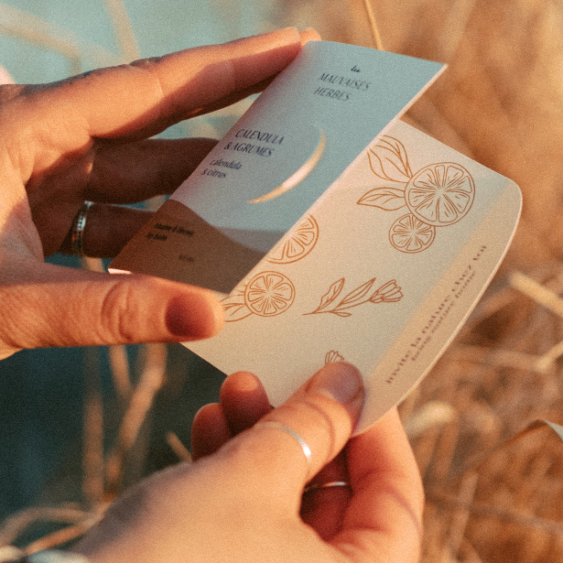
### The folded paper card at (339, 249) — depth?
24.1 centimeters

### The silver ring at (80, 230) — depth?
28.3 centimeters

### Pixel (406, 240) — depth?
23.6 centimeters

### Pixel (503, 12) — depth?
39.8 centimeters

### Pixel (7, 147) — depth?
22.9 centimeters

